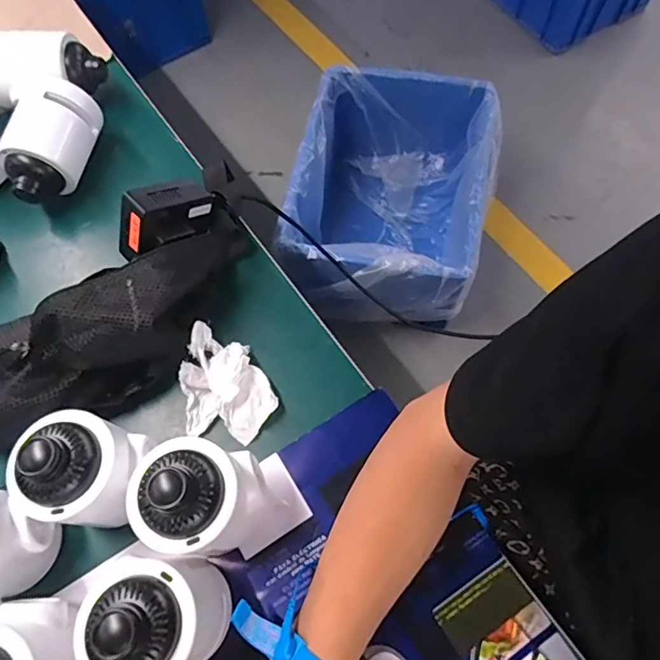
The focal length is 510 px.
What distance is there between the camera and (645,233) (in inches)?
9.73

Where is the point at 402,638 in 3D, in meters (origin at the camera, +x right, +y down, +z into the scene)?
(0.054, 0.231, 0.379)

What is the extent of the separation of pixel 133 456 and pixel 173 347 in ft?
0.365

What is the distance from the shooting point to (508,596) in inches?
15.27

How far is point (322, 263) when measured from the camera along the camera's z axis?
3.579 ft

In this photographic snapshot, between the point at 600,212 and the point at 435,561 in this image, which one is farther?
the point at 600,212

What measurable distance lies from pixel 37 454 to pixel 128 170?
35.3 centimetres

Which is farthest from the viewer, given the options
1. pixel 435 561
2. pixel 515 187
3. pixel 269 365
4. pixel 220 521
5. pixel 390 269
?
pixel 515 187

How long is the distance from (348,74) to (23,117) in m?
0.919

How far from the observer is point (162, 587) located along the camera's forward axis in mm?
317

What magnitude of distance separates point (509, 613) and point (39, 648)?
330 millimetres

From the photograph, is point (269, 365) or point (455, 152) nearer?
point (269, 365)

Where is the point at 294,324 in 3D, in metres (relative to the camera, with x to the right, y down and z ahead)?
(-0.034, -0.005, 0.492)

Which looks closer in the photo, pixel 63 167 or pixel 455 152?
pixel 63 167

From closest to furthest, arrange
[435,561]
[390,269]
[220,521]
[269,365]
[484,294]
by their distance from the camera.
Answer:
[220,521] < [435,561] < [269,365] < [390,269] < [484,294]

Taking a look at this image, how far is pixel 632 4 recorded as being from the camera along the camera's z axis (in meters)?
1.336

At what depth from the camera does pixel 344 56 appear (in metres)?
1.623

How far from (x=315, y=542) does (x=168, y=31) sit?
1.601m

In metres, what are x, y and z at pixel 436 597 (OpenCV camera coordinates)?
(0.082, 0.206, 0.389)

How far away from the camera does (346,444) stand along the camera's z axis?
437 millimetres

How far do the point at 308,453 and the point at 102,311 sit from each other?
0.210 metres

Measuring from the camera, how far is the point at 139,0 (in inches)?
55.24

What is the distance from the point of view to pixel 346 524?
1.198ft
